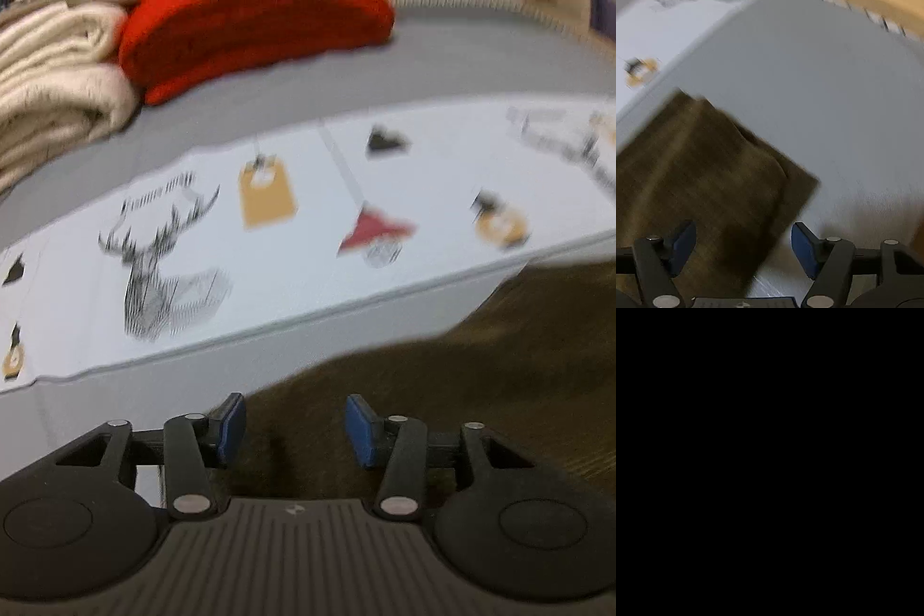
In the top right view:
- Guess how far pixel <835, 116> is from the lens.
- That's 272 millimetres.
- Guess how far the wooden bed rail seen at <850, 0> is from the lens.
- That's 357 millimetres.
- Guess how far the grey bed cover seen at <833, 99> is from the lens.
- That's 283 millimetres.
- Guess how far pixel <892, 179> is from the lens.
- That's 232 millimetres.
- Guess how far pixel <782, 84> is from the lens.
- That's 302 millimetres.
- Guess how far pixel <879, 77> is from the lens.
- That's 290 millimetres.
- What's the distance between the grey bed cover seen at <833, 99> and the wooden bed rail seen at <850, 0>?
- About 209 millimetres apart.
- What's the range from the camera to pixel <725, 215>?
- The depth is 222 millimetres.
